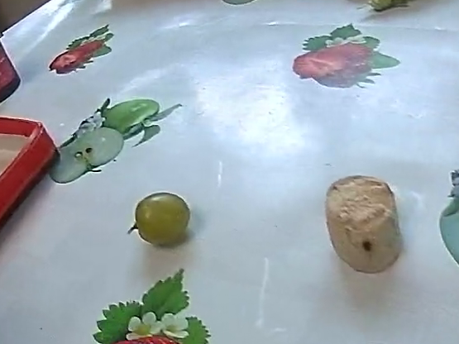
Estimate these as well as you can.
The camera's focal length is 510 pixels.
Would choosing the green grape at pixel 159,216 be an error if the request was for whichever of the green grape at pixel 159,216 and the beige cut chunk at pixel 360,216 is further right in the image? Yes.
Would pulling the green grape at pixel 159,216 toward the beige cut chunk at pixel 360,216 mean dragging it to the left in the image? No.
